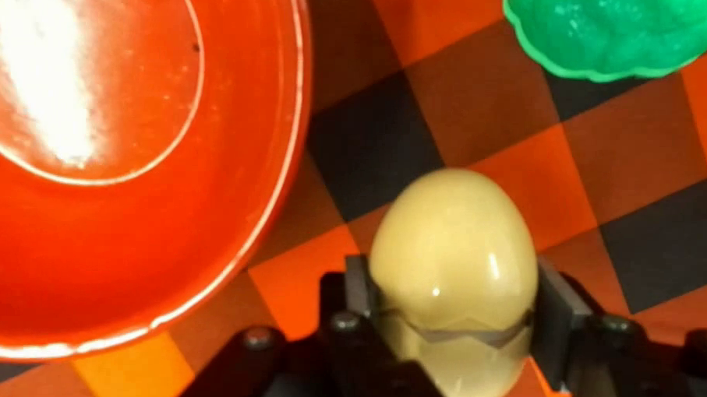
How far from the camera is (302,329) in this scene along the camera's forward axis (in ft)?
0.713

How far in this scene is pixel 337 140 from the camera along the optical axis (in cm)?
19.8

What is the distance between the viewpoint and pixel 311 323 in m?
0.216

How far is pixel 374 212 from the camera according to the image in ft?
0.672

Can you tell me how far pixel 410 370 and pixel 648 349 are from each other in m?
0.053

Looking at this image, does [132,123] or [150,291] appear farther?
[132,123]

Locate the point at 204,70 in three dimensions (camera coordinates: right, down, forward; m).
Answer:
(-0.049, -0.042, 0.190)

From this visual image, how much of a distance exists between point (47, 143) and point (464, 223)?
5.73 inches

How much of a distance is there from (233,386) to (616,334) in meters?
0.081

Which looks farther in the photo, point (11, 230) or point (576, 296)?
point (11, 230)

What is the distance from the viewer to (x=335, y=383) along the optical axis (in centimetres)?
11.0

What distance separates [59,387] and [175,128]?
12.0cm

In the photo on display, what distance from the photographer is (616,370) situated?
0.337 ft

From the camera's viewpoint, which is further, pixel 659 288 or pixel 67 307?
pixel 659 288

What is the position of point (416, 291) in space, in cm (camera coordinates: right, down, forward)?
(1.6, 2.3, 14.2)

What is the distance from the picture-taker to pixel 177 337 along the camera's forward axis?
218 millimetres

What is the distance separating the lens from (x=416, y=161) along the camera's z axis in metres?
0.200
